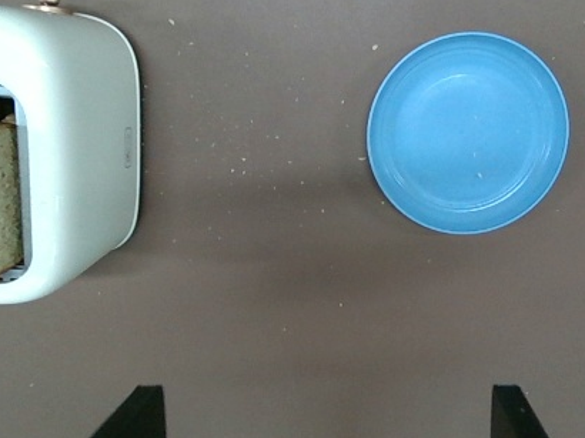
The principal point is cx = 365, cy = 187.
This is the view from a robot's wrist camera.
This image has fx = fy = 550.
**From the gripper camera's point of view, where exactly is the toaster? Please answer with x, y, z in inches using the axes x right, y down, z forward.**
(-8.9, -3.4, 15.1)

